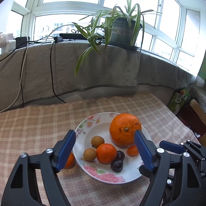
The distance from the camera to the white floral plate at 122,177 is 13 centimeters.
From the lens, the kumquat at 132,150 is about 19 centimeters away.
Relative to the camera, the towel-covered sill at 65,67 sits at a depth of 27 centimeters.
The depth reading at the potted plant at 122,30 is 27 centimeters.
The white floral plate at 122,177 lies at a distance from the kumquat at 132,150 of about 7 centimeters.
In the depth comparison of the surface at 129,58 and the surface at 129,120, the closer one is the surface at 129,120.
